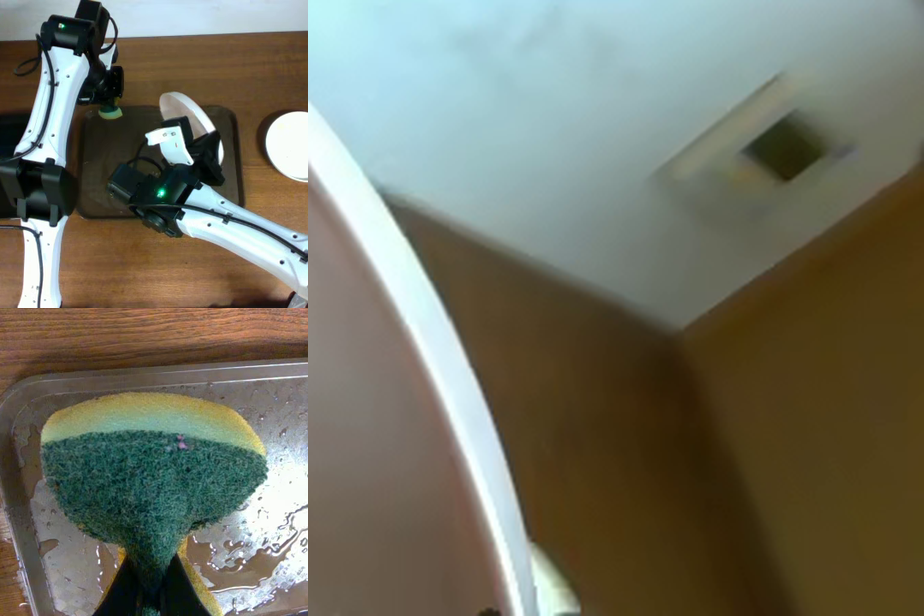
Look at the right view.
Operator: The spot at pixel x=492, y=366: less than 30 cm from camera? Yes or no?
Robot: no
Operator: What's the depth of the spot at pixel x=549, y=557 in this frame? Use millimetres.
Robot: 555
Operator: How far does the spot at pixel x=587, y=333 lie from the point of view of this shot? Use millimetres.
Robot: 789
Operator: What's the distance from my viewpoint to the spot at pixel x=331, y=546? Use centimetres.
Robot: 10.2
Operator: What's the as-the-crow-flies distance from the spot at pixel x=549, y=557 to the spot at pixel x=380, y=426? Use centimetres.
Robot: 48.4
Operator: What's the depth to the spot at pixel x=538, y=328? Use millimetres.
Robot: 722
